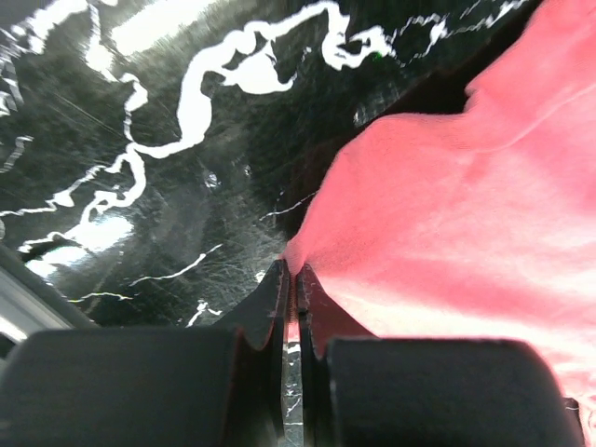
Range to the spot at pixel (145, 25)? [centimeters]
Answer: The camera is 11.6 cm from the spot at pixel (145, 25).
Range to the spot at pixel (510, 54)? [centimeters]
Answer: The camera is 12.0 cm from the spot at pixel (510, 54).
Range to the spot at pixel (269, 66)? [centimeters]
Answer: The camera is 12.3 cm from the spot at pixel (269, 66).
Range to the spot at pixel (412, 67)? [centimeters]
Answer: The camera is 12.3 cm from the spot at pixel (412, 67).
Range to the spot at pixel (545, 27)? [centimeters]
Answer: The camera is 11.5 cm from the spot at pixel (545, 27).
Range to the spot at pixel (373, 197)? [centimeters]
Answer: The camera is 15.2 cm from the spot at pixel (373, 197).
